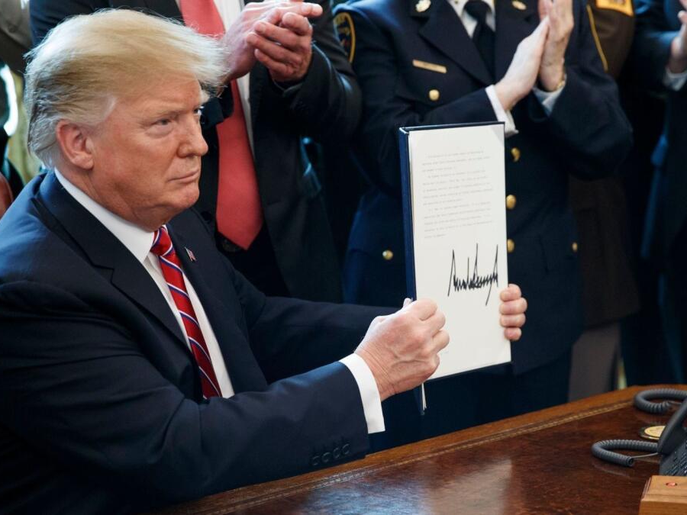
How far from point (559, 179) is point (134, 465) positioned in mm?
1461

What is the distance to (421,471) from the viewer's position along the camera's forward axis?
1863 millimetres

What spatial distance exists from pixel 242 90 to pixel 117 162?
0.81 meters

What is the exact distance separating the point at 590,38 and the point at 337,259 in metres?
0.84

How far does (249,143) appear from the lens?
2.60 m

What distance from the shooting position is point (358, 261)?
9.04 feet

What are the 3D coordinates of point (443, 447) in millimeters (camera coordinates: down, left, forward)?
(334, -176, 1972)

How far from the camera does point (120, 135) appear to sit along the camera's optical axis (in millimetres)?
1824

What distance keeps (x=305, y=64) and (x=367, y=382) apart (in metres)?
0.89

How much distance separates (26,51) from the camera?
265 cm

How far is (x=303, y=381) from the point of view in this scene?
183 centimetres

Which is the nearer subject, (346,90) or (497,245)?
(497,245)

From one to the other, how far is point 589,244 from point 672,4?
740 millimetres

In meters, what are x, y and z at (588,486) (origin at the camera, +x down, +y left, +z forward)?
(0.37, -0.39, 1.79)

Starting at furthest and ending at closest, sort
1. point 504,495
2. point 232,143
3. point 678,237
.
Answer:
point 678,237 → point 232,143 → point 504,495

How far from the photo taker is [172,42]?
1.86 m

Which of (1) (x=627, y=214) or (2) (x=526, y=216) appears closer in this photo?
(2) (x=526, y=216)

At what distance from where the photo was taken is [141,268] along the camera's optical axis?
1877 mm

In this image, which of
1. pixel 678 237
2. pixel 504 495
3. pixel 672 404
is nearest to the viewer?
pixel 504 495

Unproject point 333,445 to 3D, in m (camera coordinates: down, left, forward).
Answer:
(0.30, 0.02, 1.80)

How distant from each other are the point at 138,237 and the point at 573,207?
168cm

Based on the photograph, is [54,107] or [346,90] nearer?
[54,107]

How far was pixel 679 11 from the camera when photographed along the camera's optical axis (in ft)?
10.5
